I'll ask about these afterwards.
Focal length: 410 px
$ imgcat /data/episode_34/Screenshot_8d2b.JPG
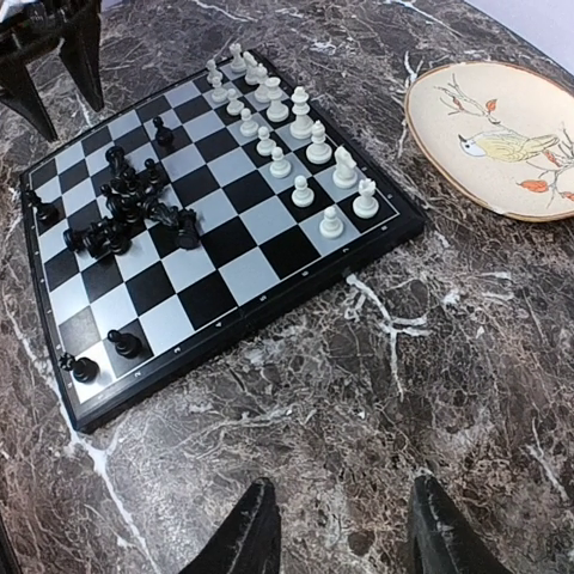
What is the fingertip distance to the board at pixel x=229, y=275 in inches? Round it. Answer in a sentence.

The gap from the gripper tips to the board at pixel x=229, y=275 is around 8 inches.

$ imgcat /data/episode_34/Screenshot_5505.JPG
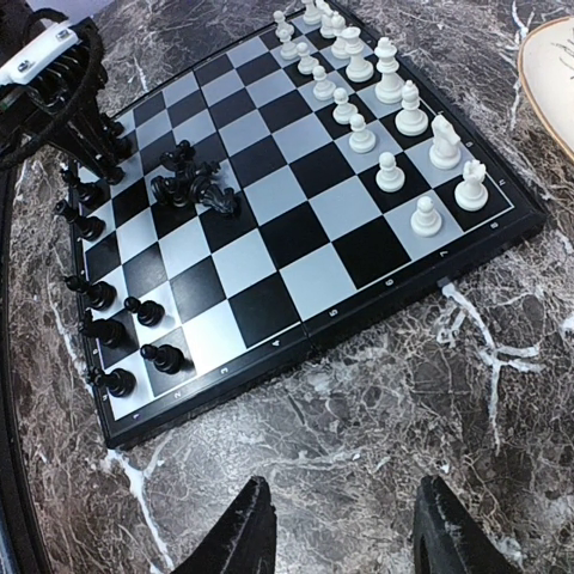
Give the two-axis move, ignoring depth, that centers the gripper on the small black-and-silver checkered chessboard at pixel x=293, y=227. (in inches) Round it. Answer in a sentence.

For the TCP to aim directly at the small black-and-silver checkered chessboard at pixel x=293, y=227, the required in-plane correction is 1 inch to the left and 1 inch up.

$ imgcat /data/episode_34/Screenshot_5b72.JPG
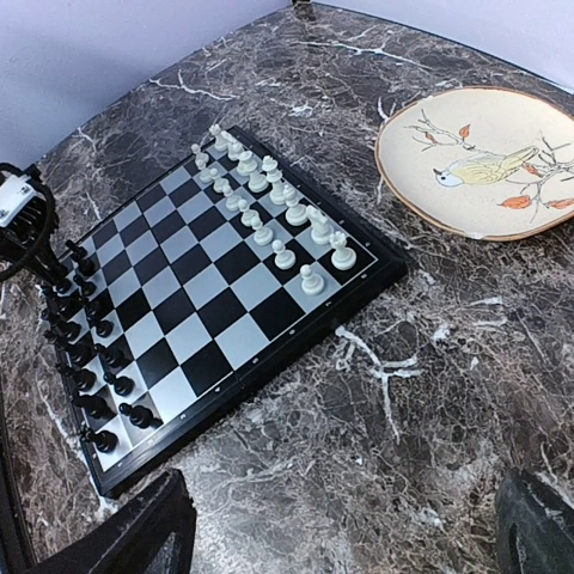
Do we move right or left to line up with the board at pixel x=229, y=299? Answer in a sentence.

Measured against the claw, the board at pixel x=229, y=299 lies left.

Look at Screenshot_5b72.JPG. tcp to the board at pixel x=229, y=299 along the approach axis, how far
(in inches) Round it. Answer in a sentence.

The axial distance from the jaws to the board at pixel x=229, y=299 is 8 inches.

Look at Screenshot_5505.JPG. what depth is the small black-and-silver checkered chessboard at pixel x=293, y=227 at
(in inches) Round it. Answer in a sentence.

By my estimate, the small black-and-silver checkered chessboard at pixel x=293, y=227 is 9 inches from the camera.

